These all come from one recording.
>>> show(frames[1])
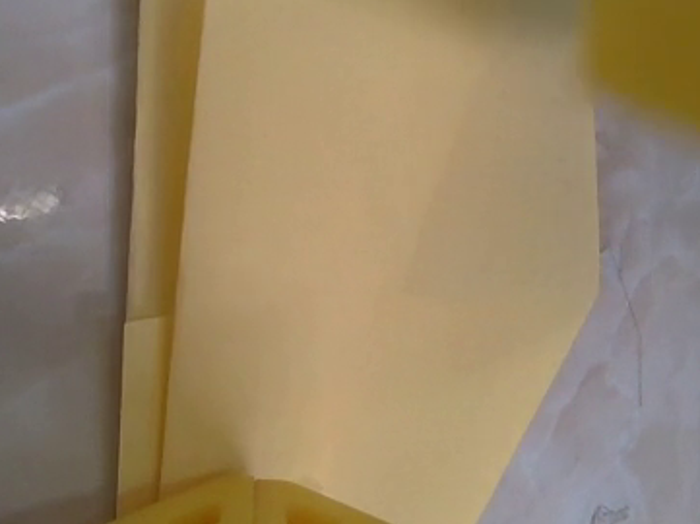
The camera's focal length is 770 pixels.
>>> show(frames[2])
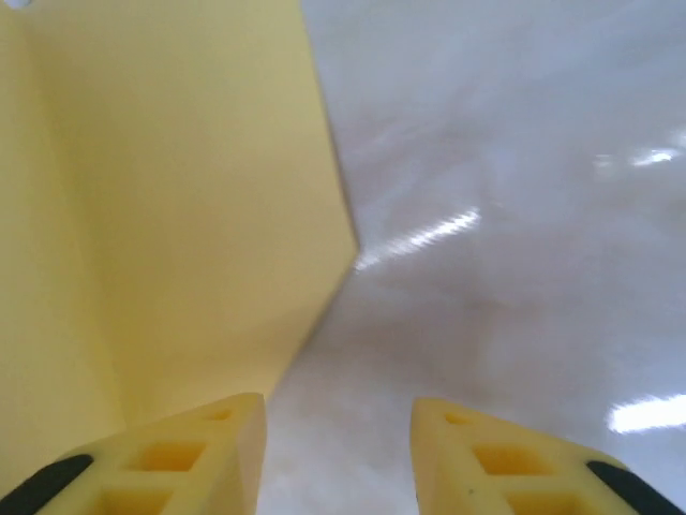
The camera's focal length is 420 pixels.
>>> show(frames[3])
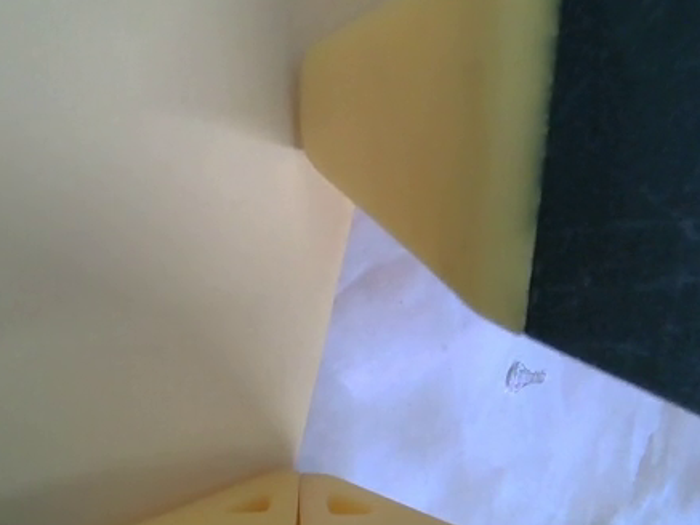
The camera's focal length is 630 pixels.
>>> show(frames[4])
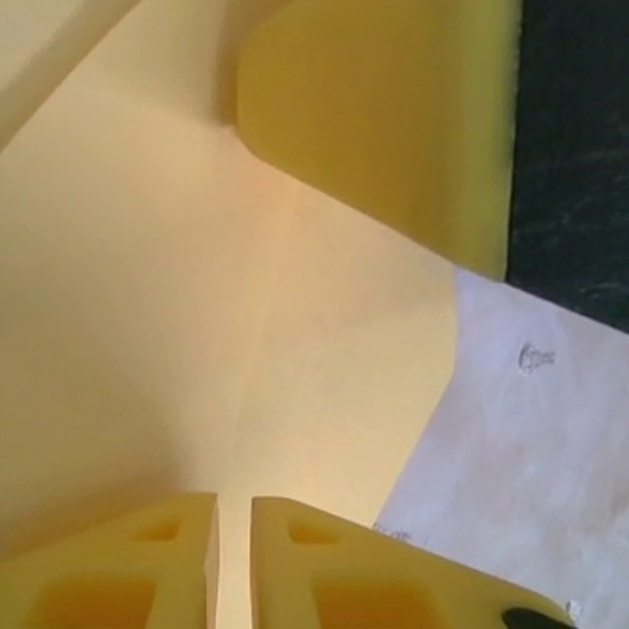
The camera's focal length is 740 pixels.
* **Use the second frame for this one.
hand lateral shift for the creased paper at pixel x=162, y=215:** left by 2.0 in
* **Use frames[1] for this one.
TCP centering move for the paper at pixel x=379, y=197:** right by 0.7 in; up by 1.2 in
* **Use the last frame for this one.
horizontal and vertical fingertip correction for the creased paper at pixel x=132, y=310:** left by 0.5 in; up by 0.9 in
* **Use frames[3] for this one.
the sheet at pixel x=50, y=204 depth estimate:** 2.6 in
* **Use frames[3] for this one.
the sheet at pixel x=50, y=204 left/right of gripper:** left
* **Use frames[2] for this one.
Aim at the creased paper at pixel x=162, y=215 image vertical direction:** up
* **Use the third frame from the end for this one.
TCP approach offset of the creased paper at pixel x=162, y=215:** 1.7 in
